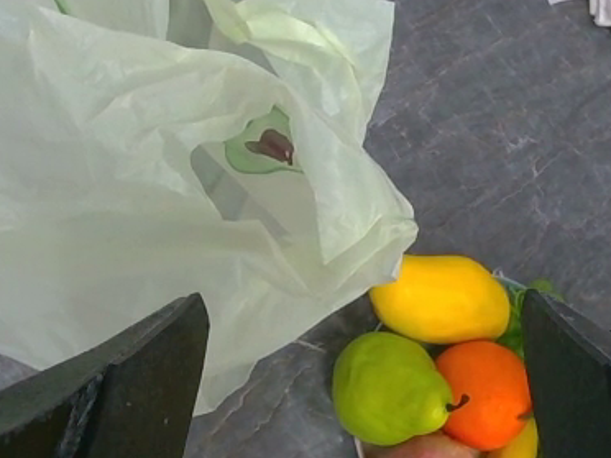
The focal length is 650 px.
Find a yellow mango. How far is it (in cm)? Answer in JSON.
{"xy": [445, 299], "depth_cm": 44.4}
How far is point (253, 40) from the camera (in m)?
0.365
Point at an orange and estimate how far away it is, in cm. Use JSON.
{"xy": [485, 373], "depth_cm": 44.0}
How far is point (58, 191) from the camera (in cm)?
21.9
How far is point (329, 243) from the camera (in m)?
0.205
